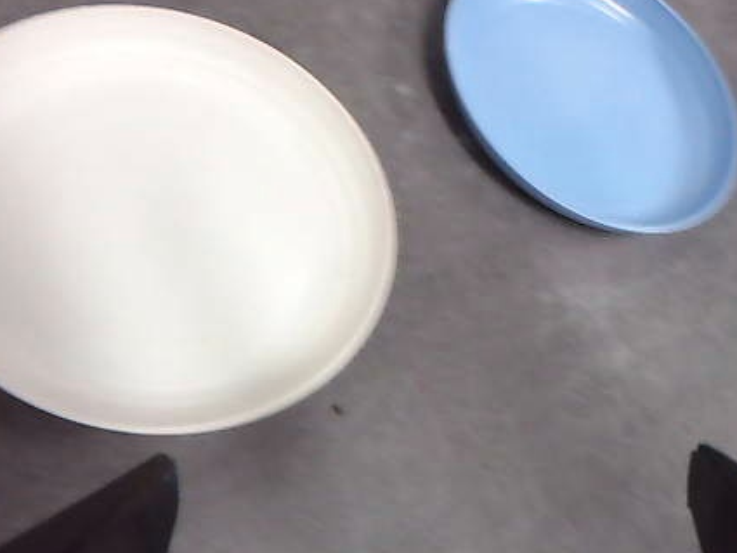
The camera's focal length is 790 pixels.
From where the picture was taken, point x=500, y=479 is about 364 millimeters away.
In camera coordinates, point x=238, y=179 has a depth of 384 millimeters.
Checking point x=711, y=503 against point x=156, y=299, the one with less depth is point x=711, y=503.
Of point x=238, y=387 and point x=552, y=247, the one farther from the camera is point x=552, y=247.
